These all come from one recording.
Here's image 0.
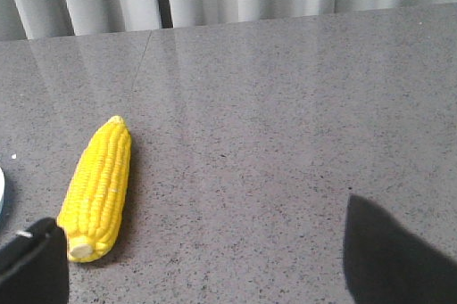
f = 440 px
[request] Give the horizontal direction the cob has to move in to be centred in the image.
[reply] Right
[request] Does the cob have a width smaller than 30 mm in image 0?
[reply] No
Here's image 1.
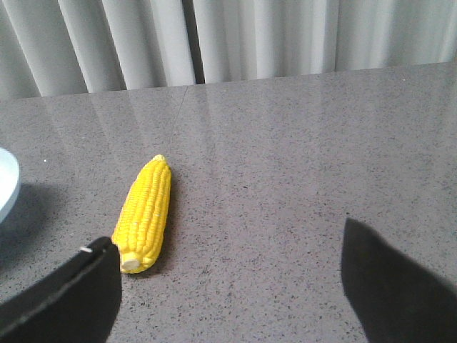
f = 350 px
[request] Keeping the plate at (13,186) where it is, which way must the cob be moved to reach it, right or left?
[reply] Left
